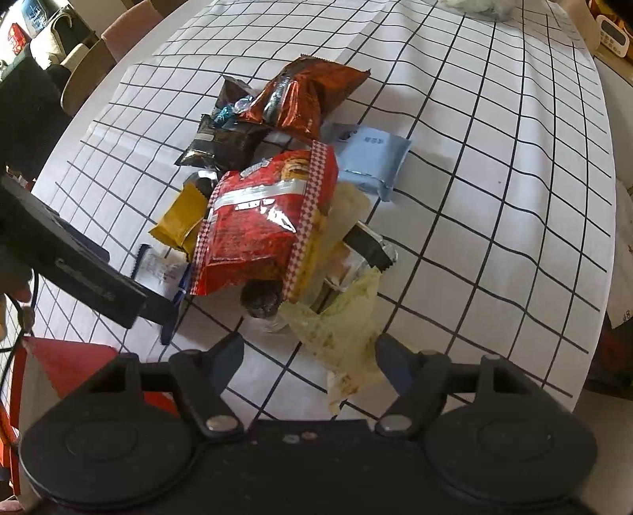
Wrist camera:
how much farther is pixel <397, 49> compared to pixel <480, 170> Approximately 4.3 centimeters
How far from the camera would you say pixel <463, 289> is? Approximately 18.9 centimeters
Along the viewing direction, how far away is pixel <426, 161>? Approximately 21.5 centimeters
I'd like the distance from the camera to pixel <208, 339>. Approximately 21.4 centimeters
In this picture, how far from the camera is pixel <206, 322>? Approximately 21.8 centimeters
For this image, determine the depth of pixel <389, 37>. Approximately 25.6 centimeters
